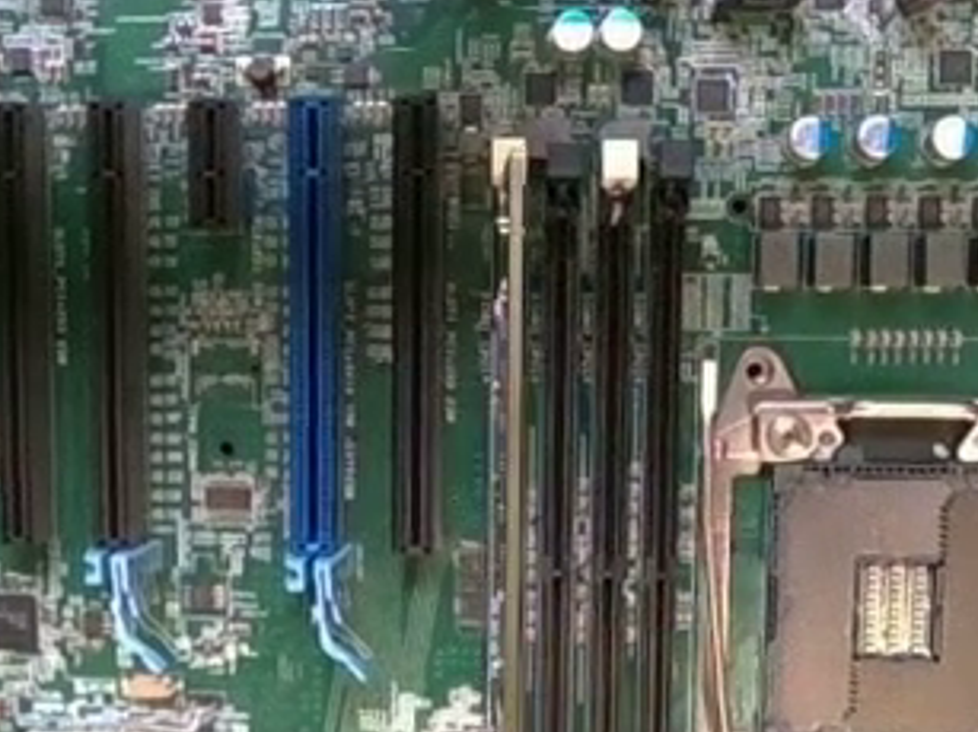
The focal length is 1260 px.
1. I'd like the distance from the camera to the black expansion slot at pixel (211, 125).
Looks like 245mm.
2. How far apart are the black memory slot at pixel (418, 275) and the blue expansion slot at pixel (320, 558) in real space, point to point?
Approximately 59mm.
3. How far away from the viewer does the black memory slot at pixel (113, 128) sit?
Maybe 246mm.
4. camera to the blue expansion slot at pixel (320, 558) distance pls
I'd say 249mm.
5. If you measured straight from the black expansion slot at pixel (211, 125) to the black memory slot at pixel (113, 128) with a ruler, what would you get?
Roughly 20mm in a straight line.
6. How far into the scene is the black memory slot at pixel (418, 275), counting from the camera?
245mm.
